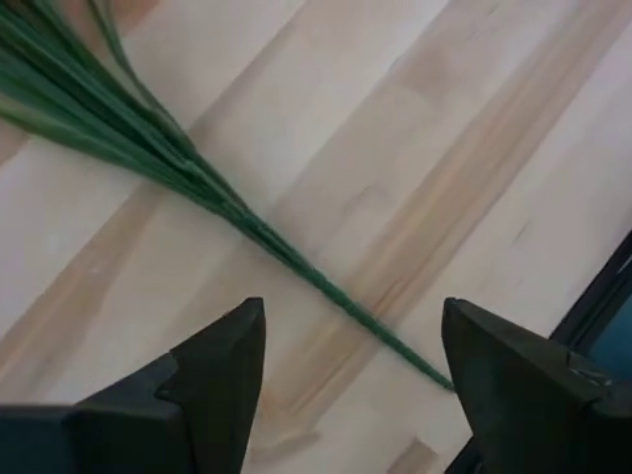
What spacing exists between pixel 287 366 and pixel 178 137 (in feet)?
0.347

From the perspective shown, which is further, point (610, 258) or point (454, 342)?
point (610, 258)

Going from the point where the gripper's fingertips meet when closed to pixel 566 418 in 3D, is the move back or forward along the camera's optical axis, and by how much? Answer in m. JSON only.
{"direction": "back", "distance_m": 0.048}

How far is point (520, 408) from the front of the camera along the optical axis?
0.236 ft

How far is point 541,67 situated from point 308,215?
0.131 meters

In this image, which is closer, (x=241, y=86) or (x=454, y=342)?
(x=454, y=342)

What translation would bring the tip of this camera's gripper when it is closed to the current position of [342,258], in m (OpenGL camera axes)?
(0.001, 0.010, -0.078)

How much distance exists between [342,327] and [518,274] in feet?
0.286

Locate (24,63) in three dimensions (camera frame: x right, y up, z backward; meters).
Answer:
(-0.106, 0.063, -0.154)

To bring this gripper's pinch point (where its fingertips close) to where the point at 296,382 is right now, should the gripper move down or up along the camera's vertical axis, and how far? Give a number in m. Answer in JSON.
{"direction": "down", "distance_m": 0.044}

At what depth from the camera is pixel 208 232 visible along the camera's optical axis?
178mm

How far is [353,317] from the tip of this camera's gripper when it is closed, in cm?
8.1

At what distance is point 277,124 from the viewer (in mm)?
182

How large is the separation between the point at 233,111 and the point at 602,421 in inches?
6.41

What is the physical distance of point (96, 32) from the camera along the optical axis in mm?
169

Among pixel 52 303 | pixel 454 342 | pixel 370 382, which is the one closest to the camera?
pixel 454 342

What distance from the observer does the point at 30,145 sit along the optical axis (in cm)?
16.7

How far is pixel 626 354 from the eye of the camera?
0.669 ft

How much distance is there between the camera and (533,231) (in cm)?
20.1

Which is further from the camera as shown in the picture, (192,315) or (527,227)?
(527,227)

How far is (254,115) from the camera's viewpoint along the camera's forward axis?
0.591ft

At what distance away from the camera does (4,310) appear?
0.167m

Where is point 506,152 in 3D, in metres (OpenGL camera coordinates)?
(0.088, 0.039, -0.198)

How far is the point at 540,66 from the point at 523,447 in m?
0.186

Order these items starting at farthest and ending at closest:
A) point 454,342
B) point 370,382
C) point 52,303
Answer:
point 370,382, point 52,303, point 454,342

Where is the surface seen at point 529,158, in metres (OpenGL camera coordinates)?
(0.100, 0.037, -0.199)

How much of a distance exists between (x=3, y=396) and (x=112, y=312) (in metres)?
0.053
